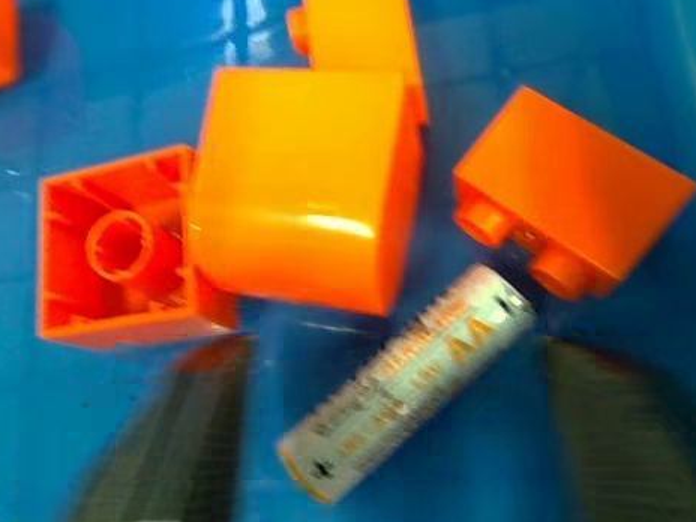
Input: With x increasing rightward, is the step dx from the image centre to the battery @ (476, 320) positive?
Output: yes
Input: Which way would a fan aimed from the battery @ (476, 320) at the larger orange block @ (302, 203) push the air, right or left as seen by the camera?
Output: left
